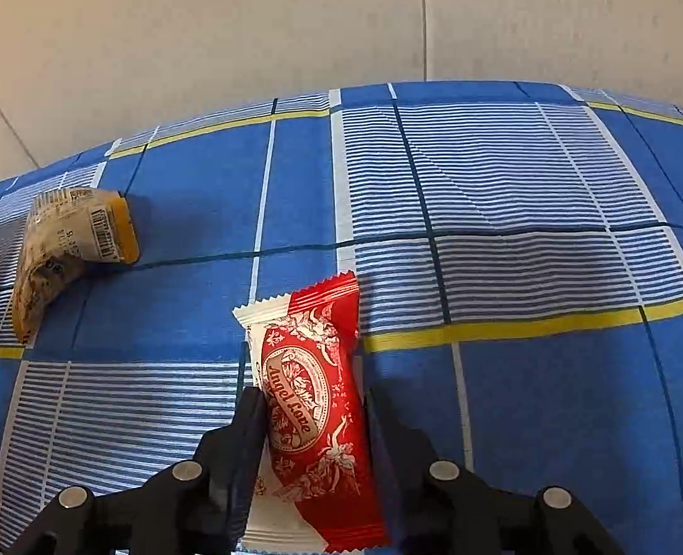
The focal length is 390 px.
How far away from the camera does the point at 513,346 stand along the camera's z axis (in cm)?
13.2

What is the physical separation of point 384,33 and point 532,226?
0.192m

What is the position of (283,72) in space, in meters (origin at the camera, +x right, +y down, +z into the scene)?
(-0.043, -0.163, 0.272)

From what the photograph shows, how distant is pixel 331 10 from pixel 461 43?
0.344 feet

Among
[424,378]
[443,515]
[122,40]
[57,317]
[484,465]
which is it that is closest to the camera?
[443,515]

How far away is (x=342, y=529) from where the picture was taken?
96 millimetres

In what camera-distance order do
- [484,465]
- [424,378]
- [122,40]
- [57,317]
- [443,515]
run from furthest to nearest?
[122,40]
[57,317]
[424,378]
[484,465]
[443,515]

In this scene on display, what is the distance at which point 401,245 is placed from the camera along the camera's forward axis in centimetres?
16.3

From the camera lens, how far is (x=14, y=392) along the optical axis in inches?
5.58

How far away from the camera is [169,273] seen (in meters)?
0.171

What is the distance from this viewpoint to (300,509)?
9.9cm

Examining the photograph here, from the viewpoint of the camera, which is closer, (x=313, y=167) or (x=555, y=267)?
(x=555, y=267)

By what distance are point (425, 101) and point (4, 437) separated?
312 millimetres

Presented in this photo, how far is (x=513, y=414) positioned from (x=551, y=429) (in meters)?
0.016

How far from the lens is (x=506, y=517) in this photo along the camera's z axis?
0.065 metres

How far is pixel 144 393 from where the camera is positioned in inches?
5.42

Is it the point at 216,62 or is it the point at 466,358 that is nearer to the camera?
the point at 466,358

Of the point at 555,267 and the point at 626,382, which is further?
the point at 555,267

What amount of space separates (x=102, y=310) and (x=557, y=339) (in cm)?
20.5

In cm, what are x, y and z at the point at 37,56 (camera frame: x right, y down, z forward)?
(-25.1, -19.5, 20.9)

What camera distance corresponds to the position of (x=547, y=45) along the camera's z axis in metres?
0.248

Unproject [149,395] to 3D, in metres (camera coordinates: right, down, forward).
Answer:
(-0.077, 0.048, 0.137)

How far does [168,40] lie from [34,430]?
0.912 feet
